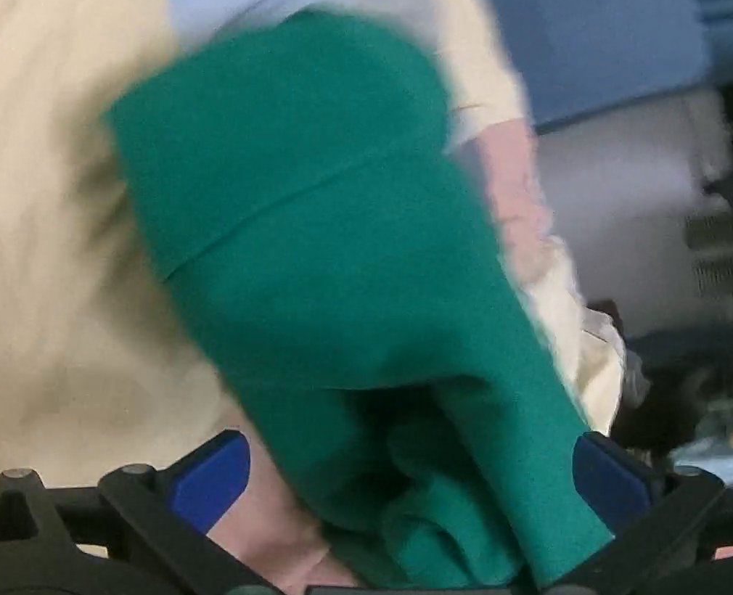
I want the depth gap: how far behind the spot at <594, 470> is the spot at <672, 437>, in cm? Say it as you would aloud.
Answer: One hundred sixty-three centimetres
Work out how far the spot at <49, 510> is from the camera's viewpoint. Use cm. Say it as you would aloud.
Answer: Eight centimetres
Where along the depth axis is the spot at <572, 212>, counting from the camera, in cm? Say it as you would aloud.
Answer: Two hundred thirty-five centimetres
